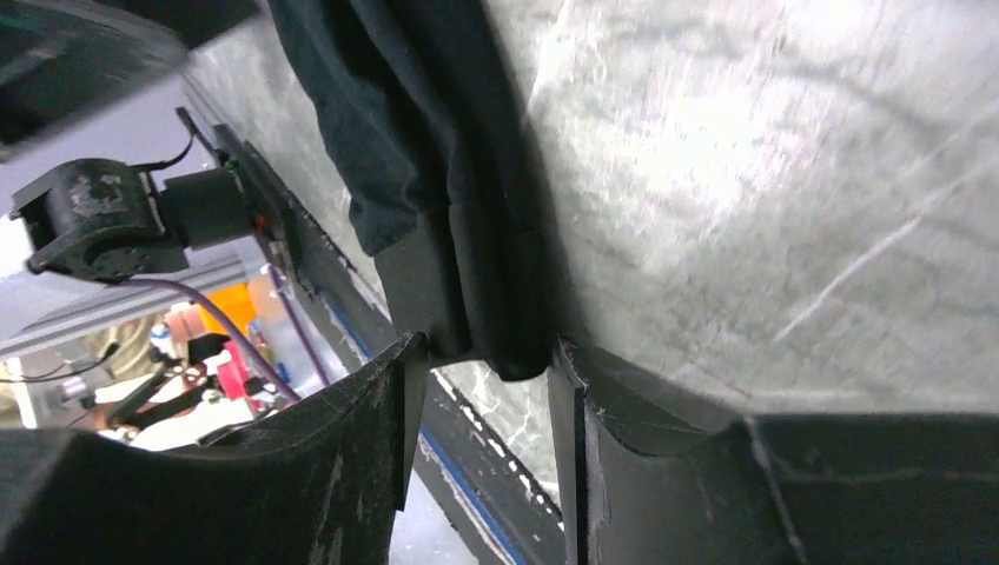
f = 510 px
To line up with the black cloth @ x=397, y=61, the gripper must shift left.
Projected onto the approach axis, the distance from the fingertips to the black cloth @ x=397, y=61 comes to 5 cm.
